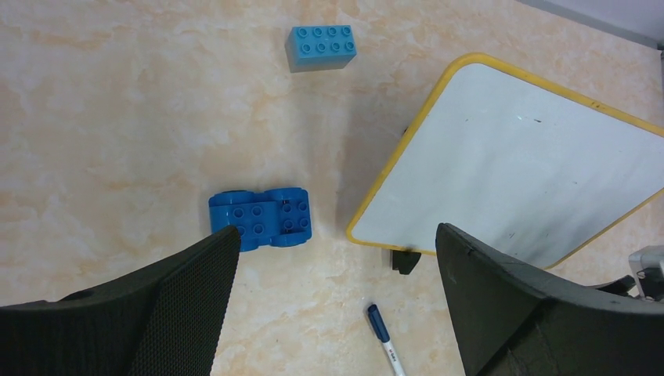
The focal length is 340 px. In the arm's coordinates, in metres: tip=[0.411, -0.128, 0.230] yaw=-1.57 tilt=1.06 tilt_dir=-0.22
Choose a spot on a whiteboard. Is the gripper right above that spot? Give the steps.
Whiteboard: pixel (517, 164)
Spot straight below the gripper: (265, 234)
Offset right in the picture: about 0.197 m
Offset up in the picture: about 0.061 m
Picture right, in the arm's axes = (cos(yaw), sin(yaw)) = (cos(-1.57), sin(-1.57)) = (0.001, -1.000)
Picture up, in the arm's axes = (-sin(yaw), cos(yaw)) = (1.000, 0.001)
Move = offset right * picture right + offset up * picture up = 0.197 * (0.001, -1.000) + 0.061 * (1.000, 0.001) = (0.061, -0.197) m
Target = tip + move = (0.411, -0.128) + (0.061, -0.197) = (0.472, -0.325) m
Distance to move = sqrt(0.061^2 + (-0.197)^2) = 0.206 m
Lined up (within 0.02 m)? 0.206 >= 0.02, so no
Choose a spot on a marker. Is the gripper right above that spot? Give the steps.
Marker: pixel (372, 311)
Spot straight below the gripper: (265, 234)
Offset right in the picture: about 0.124 m
Offset up in the picture: about -0.083 m
Picture right, in the arm's axes = (cos(yaw), sin(yaw)) = (cos(-1.57), sin(-1.57)) = (0.001, -1.000)
Picture up, in the arm's axes = (-sin(yaw), cos(yaw)) = (1.000, 0.001)
Move = offset right * picture right + offset up * picture up = 0.124 * (0.001, -1.000) + (-0.083) * (1.000, 0.001) = (-0.083, -0.124) m
Target = tip + move = (0.411, -0.128) + (-0.083, -0.124) = (0.328, -0.252) m
Distance to move = sqrt((-0.083)^2 + (-0.124)^2) = 0.149 m
Lined up (within 0.02 m)? 0.149 >= 0.02, so no
